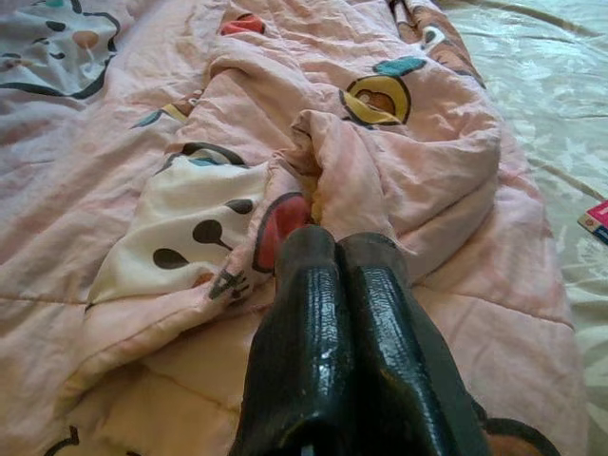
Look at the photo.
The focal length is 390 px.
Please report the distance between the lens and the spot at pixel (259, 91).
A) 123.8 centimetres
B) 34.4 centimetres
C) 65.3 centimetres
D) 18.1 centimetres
B) 34.4 centimetres
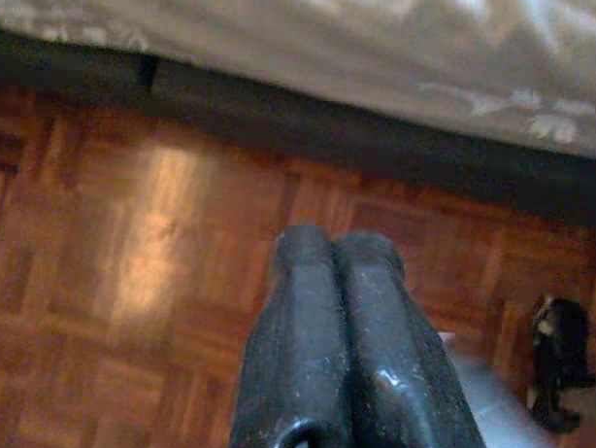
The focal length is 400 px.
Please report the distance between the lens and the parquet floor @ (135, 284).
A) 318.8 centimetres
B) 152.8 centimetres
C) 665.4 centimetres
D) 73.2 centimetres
D) 73.2 centimetres
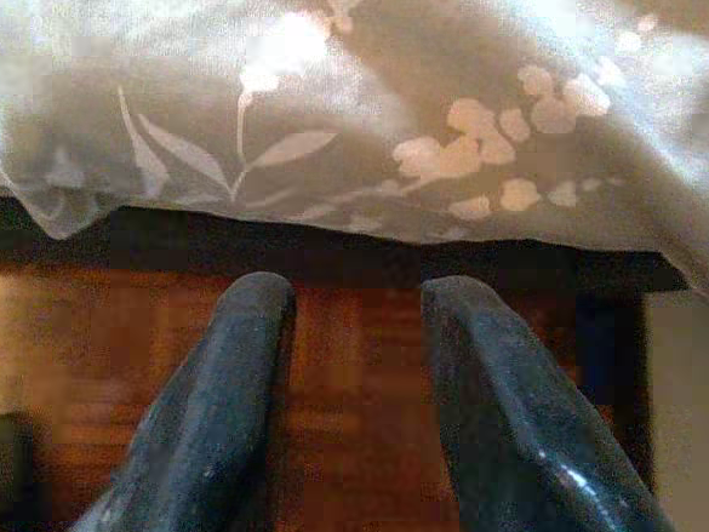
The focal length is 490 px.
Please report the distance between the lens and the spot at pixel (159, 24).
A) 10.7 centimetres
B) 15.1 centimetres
B) 15.1 centimetres
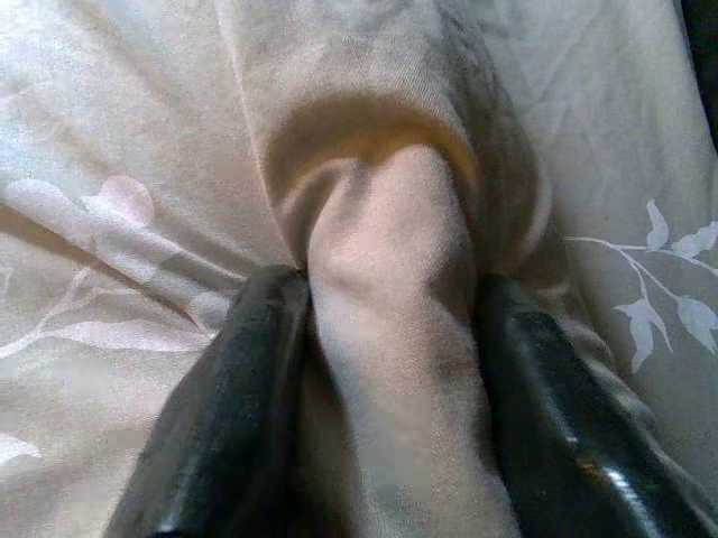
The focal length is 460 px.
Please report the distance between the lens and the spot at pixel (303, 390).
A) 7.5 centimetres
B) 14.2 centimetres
A) 7.5 centimetres
